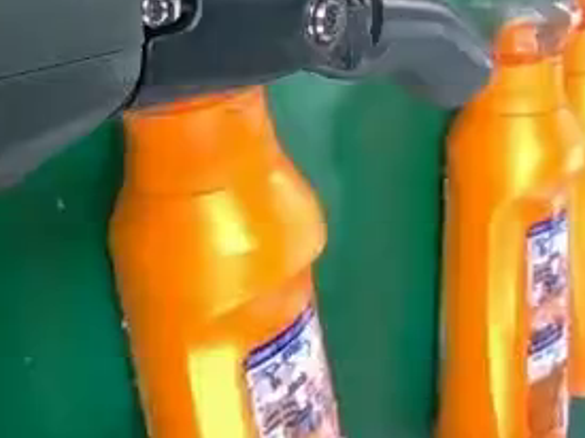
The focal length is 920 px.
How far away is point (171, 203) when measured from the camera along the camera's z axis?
1.031 ft

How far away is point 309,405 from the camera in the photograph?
35.6cm

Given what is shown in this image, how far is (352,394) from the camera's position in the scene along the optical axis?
50.3 centimetres

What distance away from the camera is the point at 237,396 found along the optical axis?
0.332 metres

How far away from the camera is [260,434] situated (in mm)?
340

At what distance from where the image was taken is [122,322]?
1.166 feet

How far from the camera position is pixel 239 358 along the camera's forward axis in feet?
1.076

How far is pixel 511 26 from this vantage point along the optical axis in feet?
1.645

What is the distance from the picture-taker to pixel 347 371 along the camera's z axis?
49.7 centimetres
